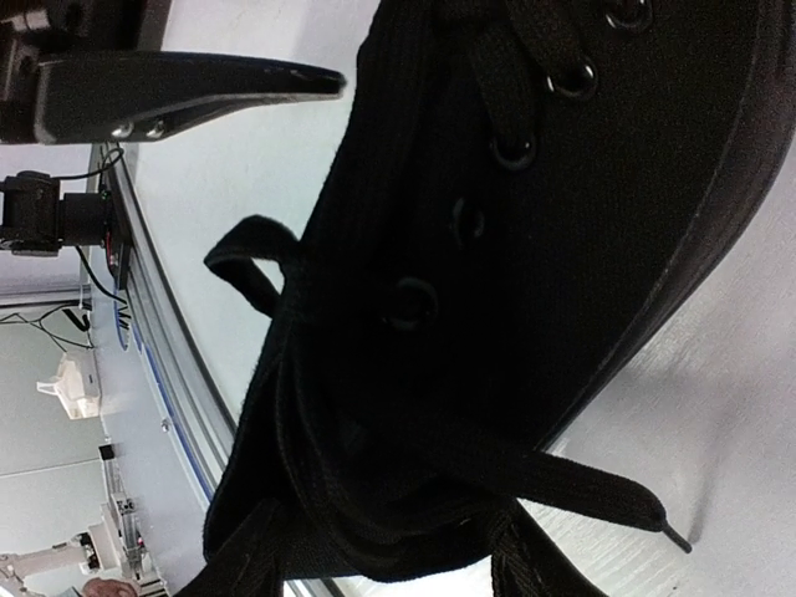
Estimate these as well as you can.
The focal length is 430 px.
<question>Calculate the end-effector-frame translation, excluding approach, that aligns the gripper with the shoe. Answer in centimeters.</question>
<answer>You'd go 2.5cm to the right and 7.8cm up.</answer>
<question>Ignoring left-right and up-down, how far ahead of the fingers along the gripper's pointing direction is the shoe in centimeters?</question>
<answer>0.8cm.</answer>
